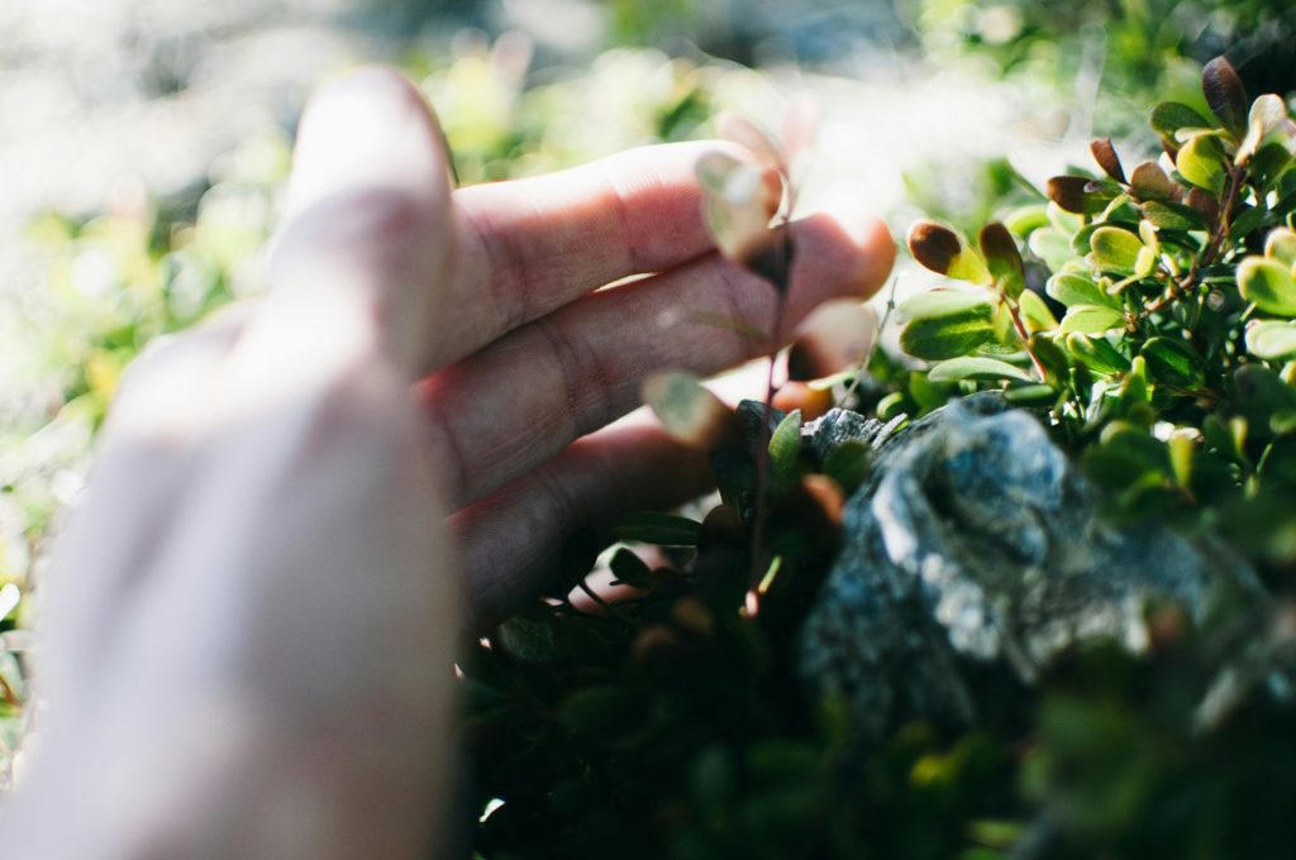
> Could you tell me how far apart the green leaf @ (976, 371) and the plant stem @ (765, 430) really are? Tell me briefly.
Approximately 7.1 centimeters.
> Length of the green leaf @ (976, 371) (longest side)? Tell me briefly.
around 2.4 centimeters
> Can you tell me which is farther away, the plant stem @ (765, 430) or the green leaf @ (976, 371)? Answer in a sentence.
I'd go with the green leaf.
